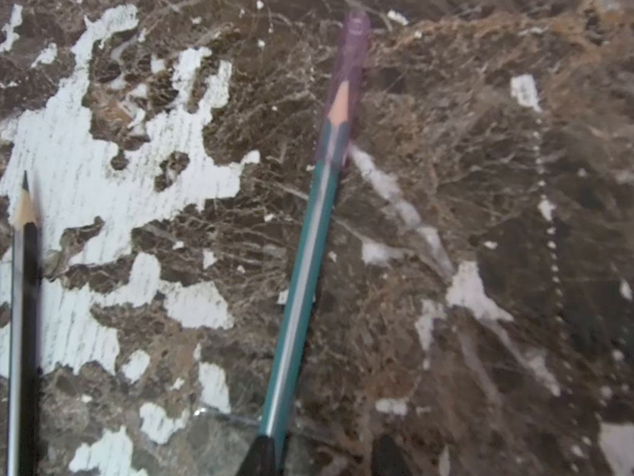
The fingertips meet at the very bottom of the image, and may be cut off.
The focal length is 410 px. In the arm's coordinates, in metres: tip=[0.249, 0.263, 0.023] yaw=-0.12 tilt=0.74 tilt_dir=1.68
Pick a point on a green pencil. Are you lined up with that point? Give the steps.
Green pencil: pixel (303, 269)
Where the gripper would land, going straight down: (333, 442)
Error right in the picture ≈ -0.007 m
Error up in the picture ≈ 0.042 m
Picture right, in the arm's axes = (cos(yaw), sin(yaw)) = (cos(-0.12), sin(-0.12)) = (0.993, -0.120)
Picture up, in the arm's axes = (-sin(yaw), cos(yaw)) = (0.120, 0.993)
Move = error right * picture right + error up * picture up = -0.007 * (0.993, -0.120) + 0.042 * (0.120, 0.993) = (-0.002, 0.043) m
Goal = tip + move = (0.249, 0.263) + (-0.002, 0.043) = (0.247, 0.306) m
Distance to move = sqrt((-0.002)^2 + 0.043^2) = 0.043 m
Lined up (within 0.02 m)? 0.043 >= 0.02, so no
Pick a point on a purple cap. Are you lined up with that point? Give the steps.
Purple cap: pixel (352, 45)
Where the gripper would land, going straight down: (333, 442)
Error right in the picture ≈ 0.007 m
Error up in the picture ≈ 0.109 m
Picture right, in the arm's axes = (cos(yaw), sin(yaw)) = (cos(-0.12), sin(-0.12)) = (0.993, -0.120)
Picture up, in the arm's axes = (-sin(yaw), cos(yaw)) = (0.120, 0.993)
Move = error right * picture right + error up * picture up = 0.007 * (0.993, -0.120) + 0.109 * (0.120, 0.993) = (0.020, 0.107) m
Goal = tip + move = (0.249, 0.263) + (0.020, 0.107) = (0.269, 0.370) m
Distance to move = sqrt(0.020^2 + 0.107^2) = 0.109 m
Lined up (within 0.02 m)? 0.109 >= 0.02, so no
